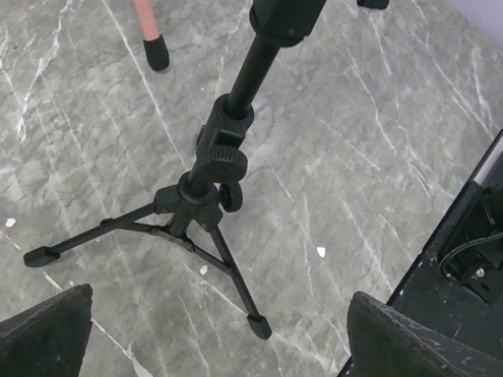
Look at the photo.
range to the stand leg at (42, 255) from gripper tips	195 mm
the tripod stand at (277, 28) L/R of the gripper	Right
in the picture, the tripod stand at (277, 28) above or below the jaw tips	Above
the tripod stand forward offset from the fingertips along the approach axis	72 mm
